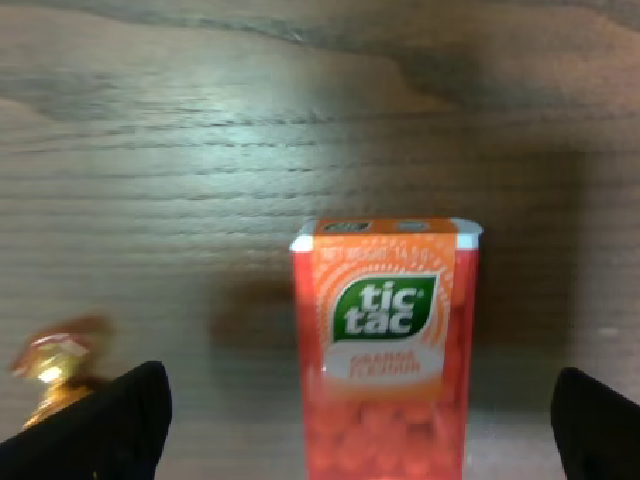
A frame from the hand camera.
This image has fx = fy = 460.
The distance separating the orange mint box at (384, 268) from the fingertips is three centimetres.
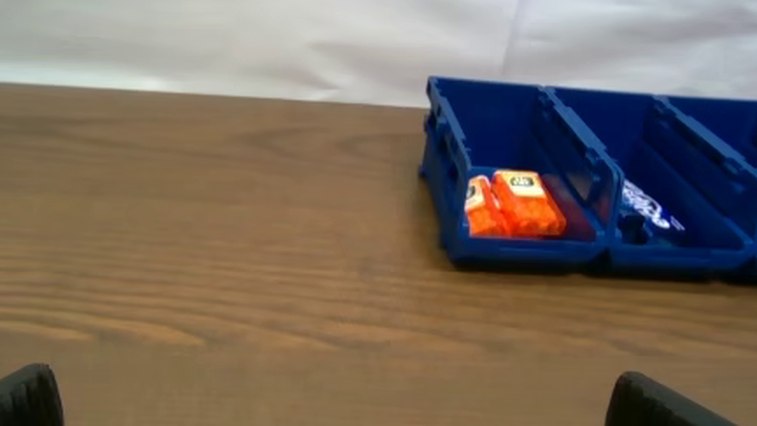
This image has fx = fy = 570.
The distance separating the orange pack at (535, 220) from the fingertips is thirty-two centimetres.
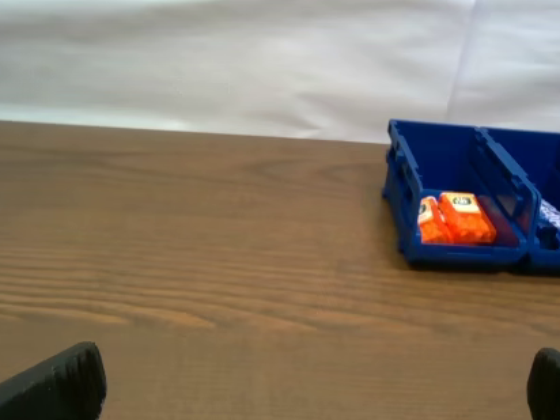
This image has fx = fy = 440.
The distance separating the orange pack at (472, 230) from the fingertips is thirty-two centimetres.
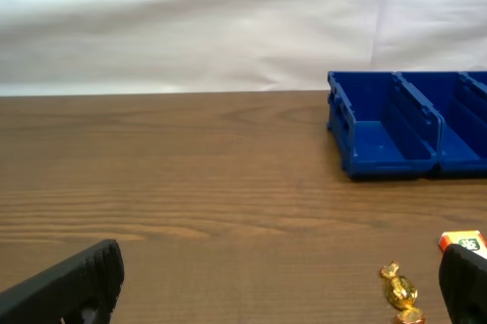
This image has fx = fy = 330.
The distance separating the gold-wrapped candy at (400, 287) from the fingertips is twenty-one centimetres.
